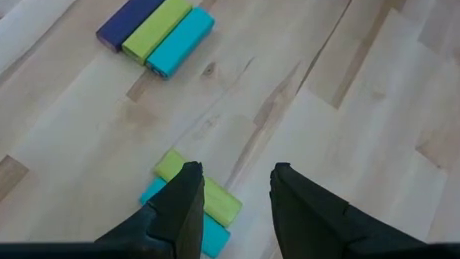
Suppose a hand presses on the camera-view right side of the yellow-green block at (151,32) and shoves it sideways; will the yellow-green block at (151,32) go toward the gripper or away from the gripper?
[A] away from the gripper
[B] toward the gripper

A

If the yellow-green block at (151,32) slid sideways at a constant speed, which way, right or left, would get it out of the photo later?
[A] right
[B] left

A

